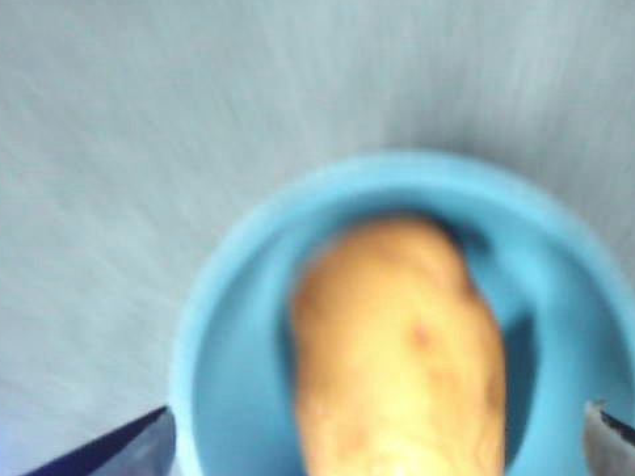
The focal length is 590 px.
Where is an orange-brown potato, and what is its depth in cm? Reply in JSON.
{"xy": [400, 376], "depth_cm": 14.5}
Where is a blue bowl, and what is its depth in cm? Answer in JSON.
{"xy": [228, 336], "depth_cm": 17.2}
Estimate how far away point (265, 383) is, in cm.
19.2
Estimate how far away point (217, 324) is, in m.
0.164
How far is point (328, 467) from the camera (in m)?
0.153
